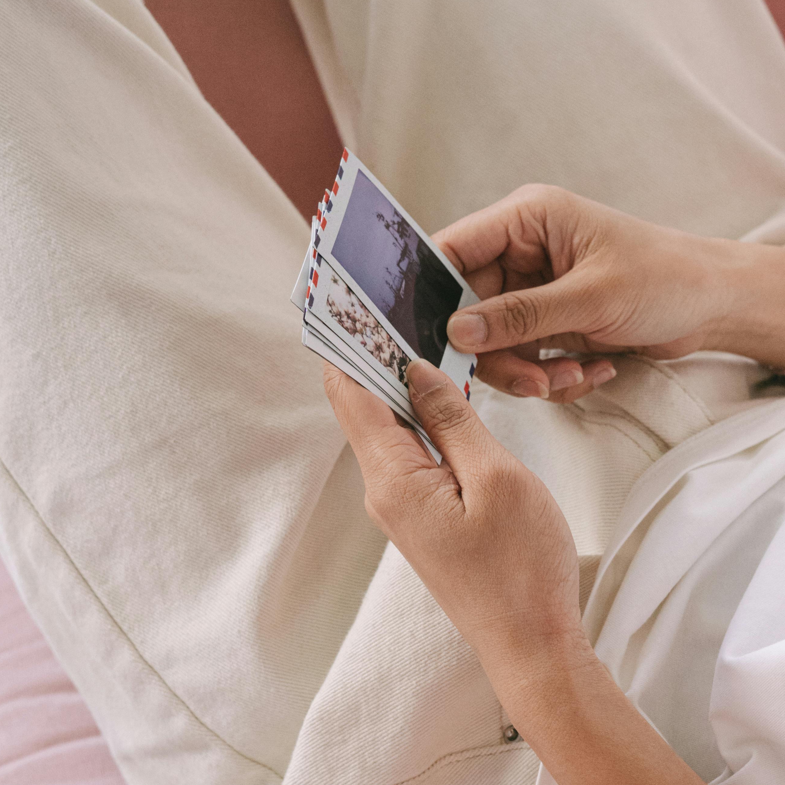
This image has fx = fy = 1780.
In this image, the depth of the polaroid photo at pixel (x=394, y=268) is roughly 22.7 in.
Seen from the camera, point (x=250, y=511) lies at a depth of 23.8 in.
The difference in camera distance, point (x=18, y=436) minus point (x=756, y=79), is -8.6 in.
